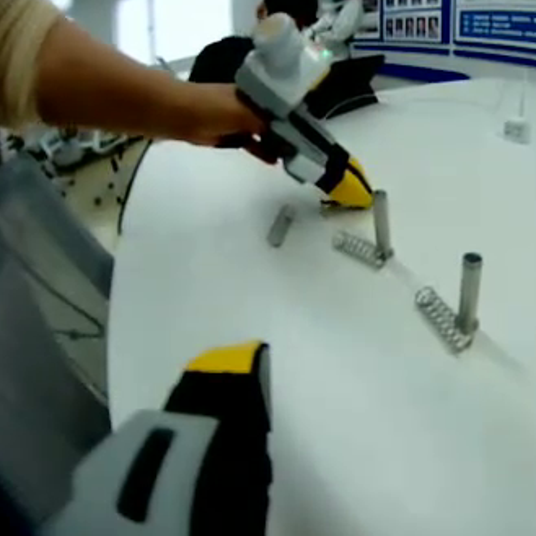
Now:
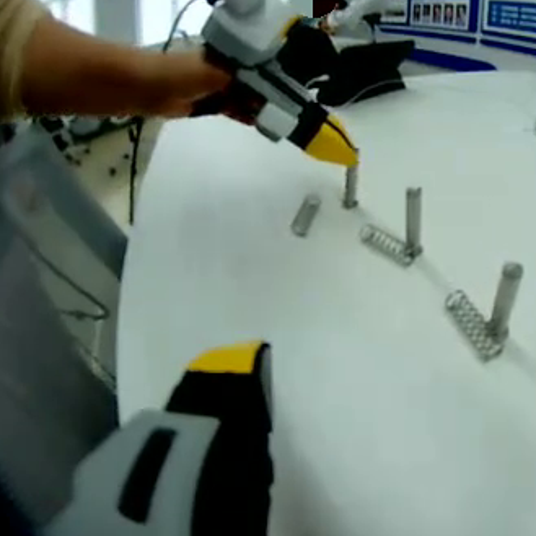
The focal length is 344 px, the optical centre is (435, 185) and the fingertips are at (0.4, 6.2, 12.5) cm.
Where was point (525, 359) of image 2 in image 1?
[496, 349]
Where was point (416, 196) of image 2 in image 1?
[381, 198]
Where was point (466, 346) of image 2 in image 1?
[437, 339]
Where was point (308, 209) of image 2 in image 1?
[283, 221]
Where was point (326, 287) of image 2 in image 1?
[302, 292]
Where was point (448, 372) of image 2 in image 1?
[421, 365]
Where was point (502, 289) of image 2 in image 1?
[465, 279]
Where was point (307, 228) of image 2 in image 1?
[283, 239]
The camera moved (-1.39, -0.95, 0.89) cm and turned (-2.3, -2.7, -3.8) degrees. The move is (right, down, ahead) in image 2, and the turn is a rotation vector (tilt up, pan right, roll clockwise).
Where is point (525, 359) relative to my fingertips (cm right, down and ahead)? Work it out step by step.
In image 1: (496, 349)
Lens distortion: too large to triangulate
Depth by eye ≈ 18.5 cm
Right of the camera ≈ 5.5 cm
Down from the camera ≈ 10.6 cm
Offset = (right, down, depth) - fingertips = (5.5, 10.6, 18.5) - (0.4, 6.2, 12.5) = (5.1, 4.4, 6.0) cm
Is that point where the fingertips would close? no
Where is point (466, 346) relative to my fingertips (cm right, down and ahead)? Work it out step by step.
In image 1: (437, 339)
Lens distortion: too large to triangulate
Depth by eye ≈ 19.5 cm
Right of the camera ≈ 1.9 cm
Down from the camera ≈ 9.9 cm
Offset = (right, down, depth) - fingertips = (1.9, 9.9, 19.5) - (0.4, 6.2, 12.5) = (1.5, 3.7, 7.0) cm
Is that point where the fingertips would close? no
